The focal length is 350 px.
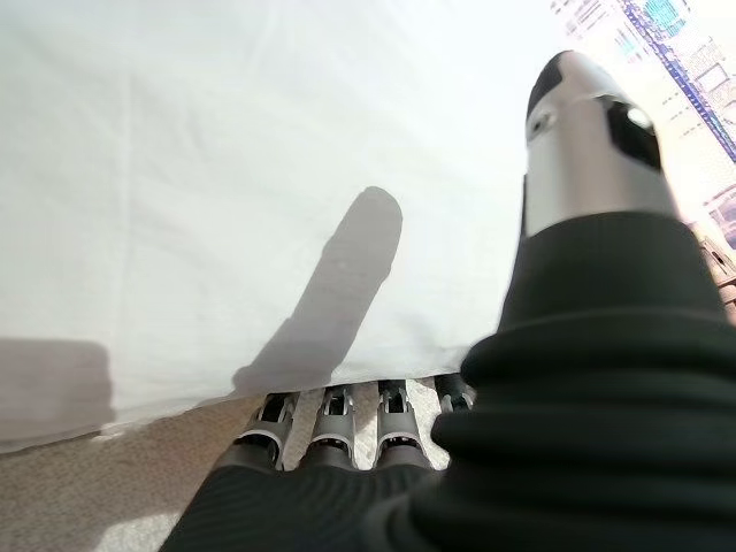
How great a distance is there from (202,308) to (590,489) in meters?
0.11

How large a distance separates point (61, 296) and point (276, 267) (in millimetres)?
59

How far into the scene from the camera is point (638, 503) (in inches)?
1.62

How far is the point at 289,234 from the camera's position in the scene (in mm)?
126

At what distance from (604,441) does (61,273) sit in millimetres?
125

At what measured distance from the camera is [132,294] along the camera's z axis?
105mm

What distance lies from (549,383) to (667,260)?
0.02 metres

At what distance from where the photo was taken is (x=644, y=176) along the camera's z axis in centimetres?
5.6

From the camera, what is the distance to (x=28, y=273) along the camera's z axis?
94 millimetres

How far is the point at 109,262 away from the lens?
0.10 m

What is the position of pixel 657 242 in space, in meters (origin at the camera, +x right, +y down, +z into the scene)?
(0.042, -0.005, 0.050)

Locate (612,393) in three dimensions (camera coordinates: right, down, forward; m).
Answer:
(0.033, 0.015, 0.045)

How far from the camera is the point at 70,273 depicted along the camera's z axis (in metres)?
0.10

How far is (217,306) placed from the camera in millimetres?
116

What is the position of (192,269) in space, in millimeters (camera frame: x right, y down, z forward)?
(-52, -3, 111)

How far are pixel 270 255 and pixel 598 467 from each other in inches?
4.11

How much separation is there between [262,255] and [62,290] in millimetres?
55

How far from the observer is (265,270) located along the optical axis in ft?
0.40
